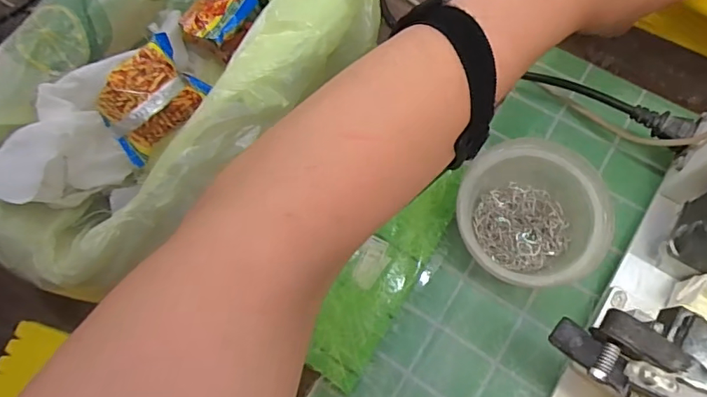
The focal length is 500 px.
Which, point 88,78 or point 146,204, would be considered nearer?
point 146,204

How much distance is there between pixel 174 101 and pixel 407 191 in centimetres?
18.6

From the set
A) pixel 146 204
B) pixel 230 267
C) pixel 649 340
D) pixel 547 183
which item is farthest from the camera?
pixel 547 183

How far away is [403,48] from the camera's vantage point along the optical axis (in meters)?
0.236

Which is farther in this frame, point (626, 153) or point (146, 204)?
point (626, 153)

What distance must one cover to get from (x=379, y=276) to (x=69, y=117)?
227mm

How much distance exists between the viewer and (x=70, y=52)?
342 mm

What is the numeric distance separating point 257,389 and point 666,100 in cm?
37.8

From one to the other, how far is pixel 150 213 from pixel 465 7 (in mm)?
208

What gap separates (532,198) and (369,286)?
0.137 metres

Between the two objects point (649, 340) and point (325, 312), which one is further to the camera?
point (325, 312)

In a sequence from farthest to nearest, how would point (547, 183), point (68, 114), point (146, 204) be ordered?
point (547, 183)
point (68, 114)
point (146, 204)

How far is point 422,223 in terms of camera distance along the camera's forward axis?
1.204ft

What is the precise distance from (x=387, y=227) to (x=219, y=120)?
144 mm

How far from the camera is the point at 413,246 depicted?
0.362 meters

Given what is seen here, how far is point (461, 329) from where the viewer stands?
35.0cm

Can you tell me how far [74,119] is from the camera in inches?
12.85

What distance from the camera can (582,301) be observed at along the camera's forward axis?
13.66 inches

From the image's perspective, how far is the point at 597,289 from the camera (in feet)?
1.137

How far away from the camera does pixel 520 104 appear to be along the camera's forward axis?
393 mm

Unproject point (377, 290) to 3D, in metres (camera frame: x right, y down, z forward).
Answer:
(0.018, 0.064, 0.355)

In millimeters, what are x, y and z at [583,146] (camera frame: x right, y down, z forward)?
(184, -41, 378)

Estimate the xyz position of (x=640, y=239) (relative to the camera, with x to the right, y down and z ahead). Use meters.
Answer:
(0.202, 0.028, 0.336)
